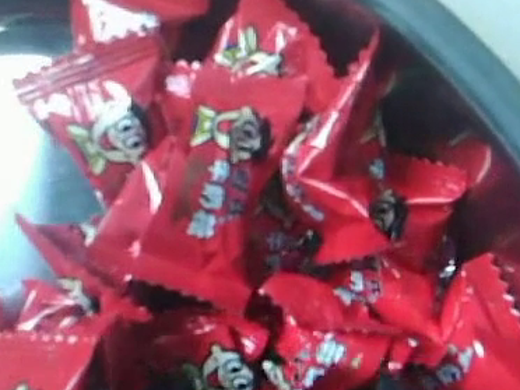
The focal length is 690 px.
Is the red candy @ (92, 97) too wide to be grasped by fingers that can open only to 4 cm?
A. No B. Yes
A.
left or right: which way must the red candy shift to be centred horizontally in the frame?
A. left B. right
B.
